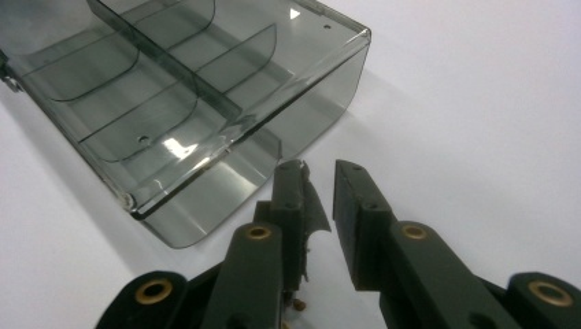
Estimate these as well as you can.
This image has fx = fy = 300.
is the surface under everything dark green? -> No, it's white.
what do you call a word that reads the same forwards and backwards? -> It's called a palindrome, like "level".
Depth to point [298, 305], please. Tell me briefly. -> Approximately 11.8 centimetres.
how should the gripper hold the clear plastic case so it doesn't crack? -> Gently, with light even pressure.
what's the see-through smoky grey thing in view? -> It's a plastic case with curved dividers inside.
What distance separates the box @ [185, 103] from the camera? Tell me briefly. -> I'd estimate 17.4 centimetres.
